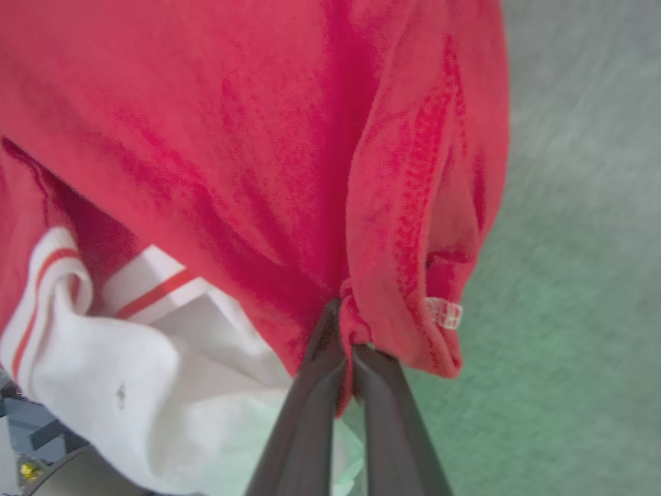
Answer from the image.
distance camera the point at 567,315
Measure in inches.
4in

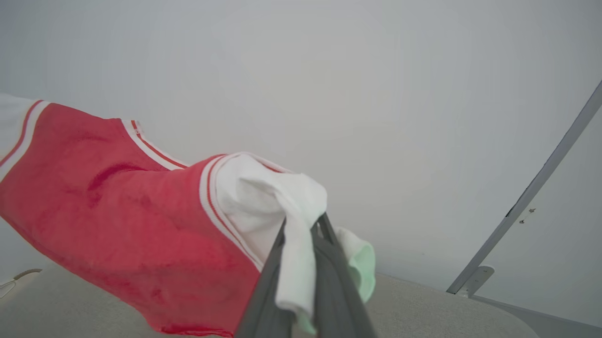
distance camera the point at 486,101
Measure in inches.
14in

